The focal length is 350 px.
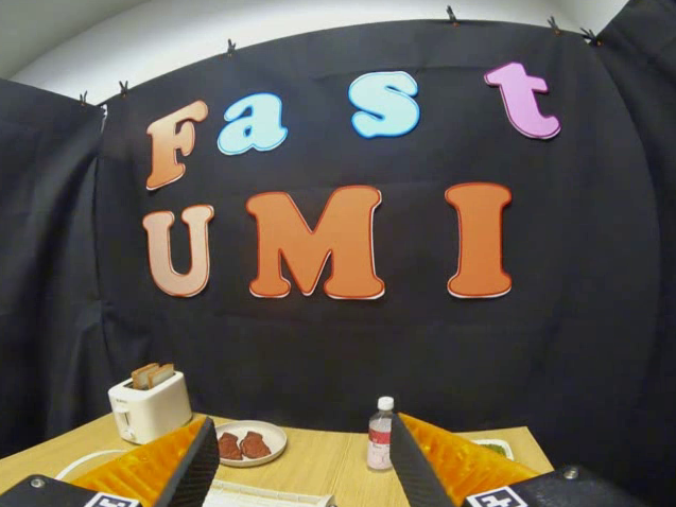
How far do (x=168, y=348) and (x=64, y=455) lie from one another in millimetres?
533

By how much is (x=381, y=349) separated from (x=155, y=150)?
1.020 metres

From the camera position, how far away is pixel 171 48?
119.0cm

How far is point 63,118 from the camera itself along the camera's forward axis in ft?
3.141

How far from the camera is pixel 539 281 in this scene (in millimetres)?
709

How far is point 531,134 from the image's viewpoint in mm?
740

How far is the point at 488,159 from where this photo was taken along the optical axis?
2.504ft

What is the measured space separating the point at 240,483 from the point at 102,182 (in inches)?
49.25

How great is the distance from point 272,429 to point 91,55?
93.67 inches

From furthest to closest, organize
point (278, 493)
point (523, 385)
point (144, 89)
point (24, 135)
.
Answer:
point (144, 89)
point (24, 135)
point (523, 385)
point (278, 493)

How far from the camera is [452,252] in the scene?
767 millimetres

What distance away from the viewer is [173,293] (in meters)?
0.961

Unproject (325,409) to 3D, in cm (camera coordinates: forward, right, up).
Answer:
(80.7, -2.4, -45.8)

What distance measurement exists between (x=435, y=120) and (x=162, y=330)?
1.050 m

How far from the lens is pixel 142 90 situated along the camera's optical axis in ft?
3.612

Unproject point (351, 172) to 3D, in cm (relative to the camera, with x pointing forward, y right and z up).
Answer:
(84.6, 3.7, 23.2)

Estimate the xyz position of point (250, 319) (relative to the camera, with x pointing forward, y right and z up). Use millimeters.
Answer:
(884, -229, -200)

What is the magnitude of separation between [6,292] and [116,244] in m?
0.452

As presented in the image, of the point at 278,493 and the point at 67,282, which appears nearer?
the point at 278,493

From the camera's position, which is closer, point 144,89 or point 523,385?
point 523,385

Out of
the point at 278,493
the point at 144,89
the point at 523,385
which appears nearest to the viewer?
the point at 278,493

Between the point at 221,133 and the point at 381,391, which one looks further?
the point at 221,133

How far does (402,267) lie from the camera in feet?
2.601
